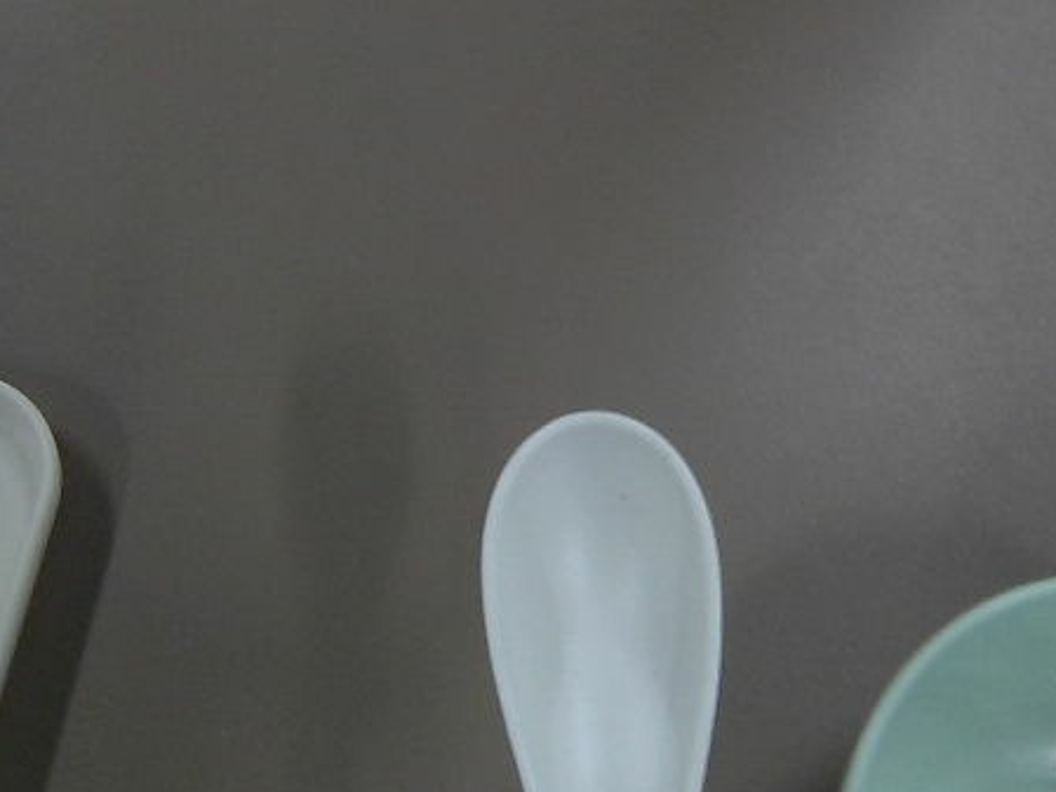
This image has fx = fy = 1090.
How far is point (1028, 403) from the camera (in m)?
0.322
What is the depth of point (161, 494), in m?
0.299
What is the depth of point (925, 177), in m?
0.352
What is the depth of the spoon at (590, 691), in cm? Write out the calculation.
Physical size ≈ 4.0 cm
Edge pixels: (498, 695), (715, 687)
Size in pixels = √((715 - 498)² + (695 - 687)²) = 217 px
Distance = focal length · physical size / size in pixels = 1090 · 4.0 / 217 = 20.1 cm
